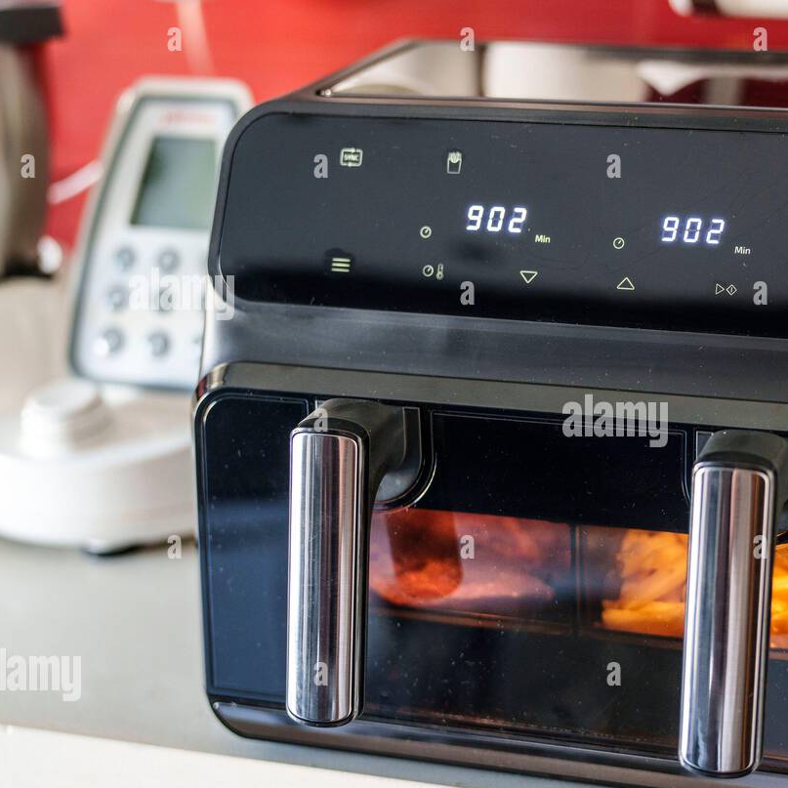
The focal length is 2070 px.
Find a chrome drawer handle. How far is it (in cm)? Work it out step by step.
Location: (730, 599)
Edges: (716, 773), (743, 434)
Size in pixels = √((743 - 716)² + (773 - 434)²) = 340 px
Physical size ≈ 14.2 cm
Distance = focal length · physical size / size in pixels = 2070 · 14.2 / 340 = 86.5 cm
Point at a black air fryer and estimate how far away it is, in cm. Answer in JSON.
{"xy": [614, 418], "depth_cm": 91.0}
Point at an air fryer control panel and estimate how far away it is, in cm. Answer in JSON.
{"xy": [606, 223], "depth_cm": 90.7}
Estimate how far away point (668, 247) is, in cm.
90.1
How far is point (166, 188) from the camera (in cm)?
134.5
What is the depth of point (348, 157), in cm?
93.3
